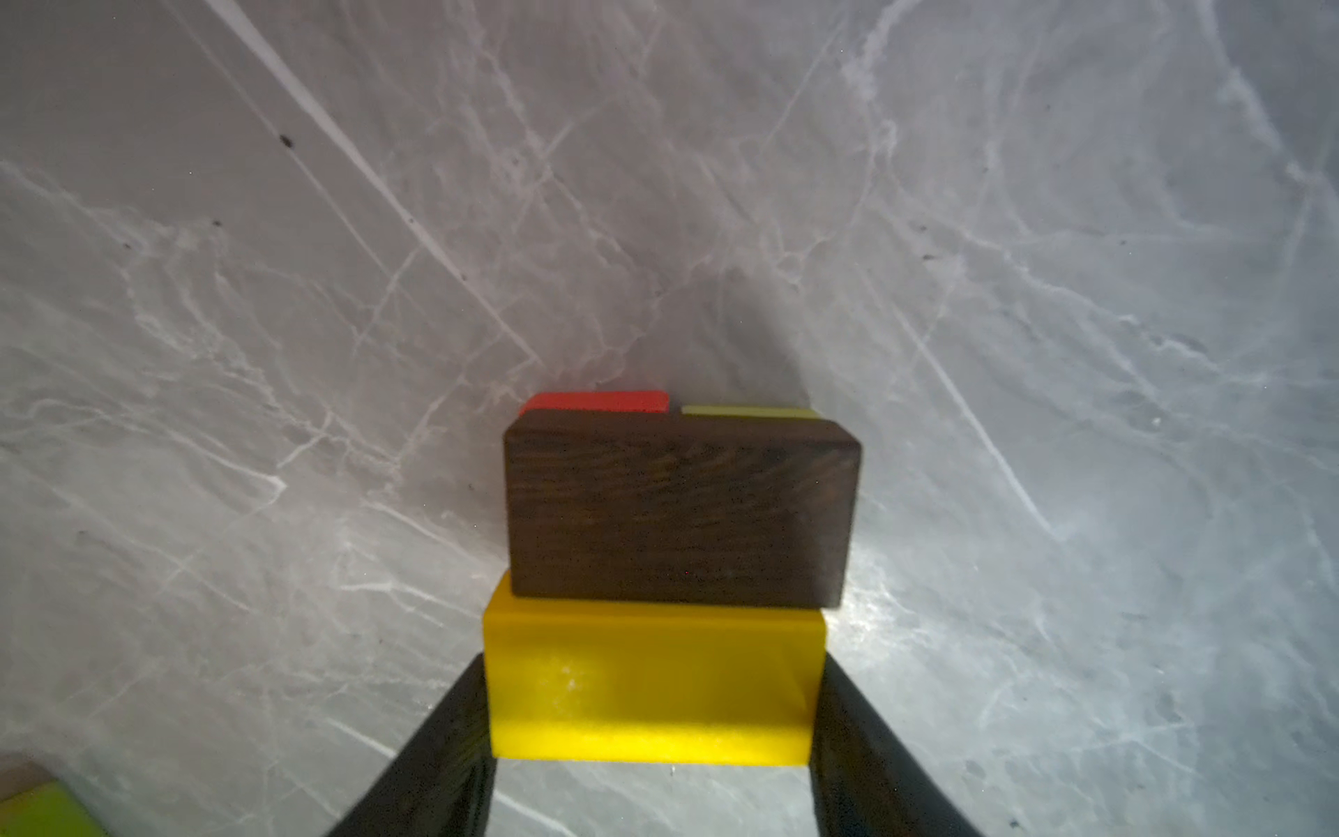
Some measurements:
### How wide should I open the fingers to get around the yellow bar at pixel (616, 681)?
roughly 29 millimetres

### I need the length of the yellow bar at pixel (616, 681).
About 58 millimetres, I think.

